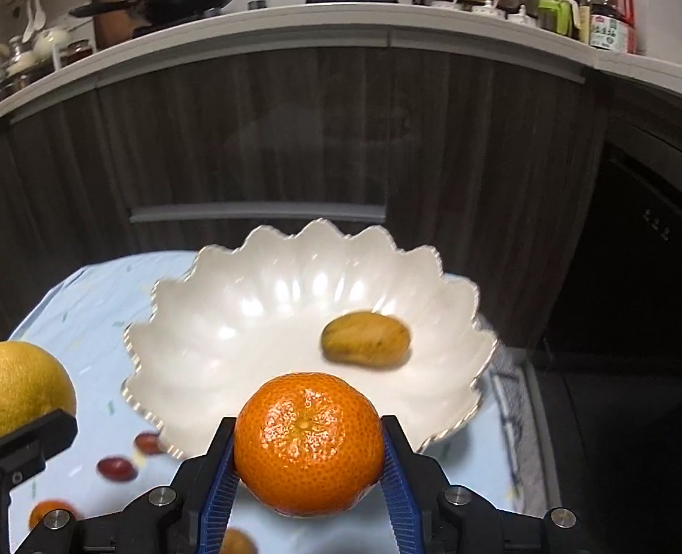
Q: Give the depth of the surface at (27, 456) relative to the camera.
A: 83 millimeters
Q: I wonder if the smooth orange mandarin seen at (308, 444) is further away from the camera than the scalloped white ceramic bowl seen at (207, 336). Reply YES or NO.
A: NO
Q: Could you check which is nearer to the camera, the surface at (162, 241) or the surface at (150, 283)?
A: the surface at (150, 283)
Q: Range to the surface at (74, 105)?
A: 607 millimeters
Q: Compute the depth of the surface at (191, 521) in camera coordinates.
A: 63 millimeters
